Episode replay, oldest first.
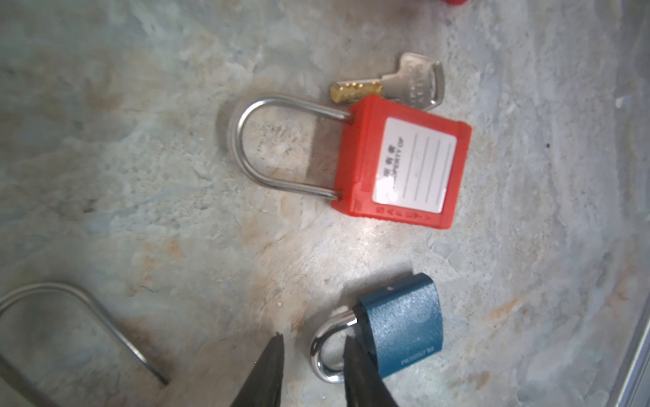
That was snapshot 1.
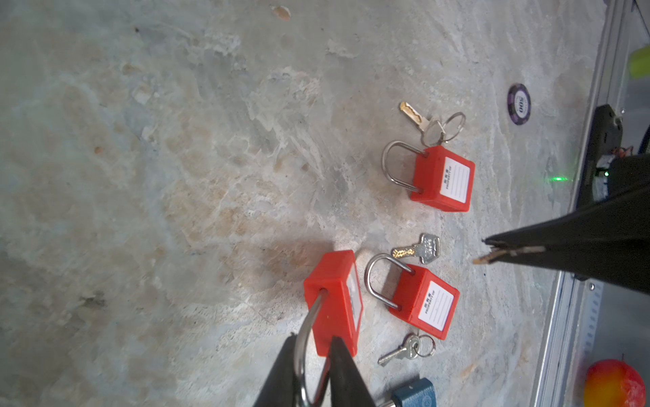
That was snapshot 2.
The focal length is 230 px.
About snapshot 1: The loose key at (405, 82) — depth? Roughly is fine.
98 mm
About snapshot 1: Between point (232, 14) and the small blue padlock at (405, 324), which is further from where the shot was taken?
the small blue padlock at (405, 324)
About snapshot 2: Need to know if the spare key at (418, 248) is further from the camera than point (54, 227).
yes
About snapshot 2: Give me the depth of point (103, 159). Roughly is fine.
106 mm
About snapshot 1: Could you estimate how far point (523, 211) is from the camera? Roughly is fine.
126 mm
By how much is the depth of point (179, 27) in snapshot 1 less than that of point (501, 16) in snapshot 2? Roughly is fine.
153 mm
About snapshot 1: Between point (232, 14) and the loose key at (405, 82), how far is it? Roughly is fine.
71 mm
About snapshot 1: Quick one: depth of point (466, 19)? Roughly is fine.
101 mm
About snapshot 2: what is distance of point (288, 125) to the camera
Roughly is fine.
141 mm
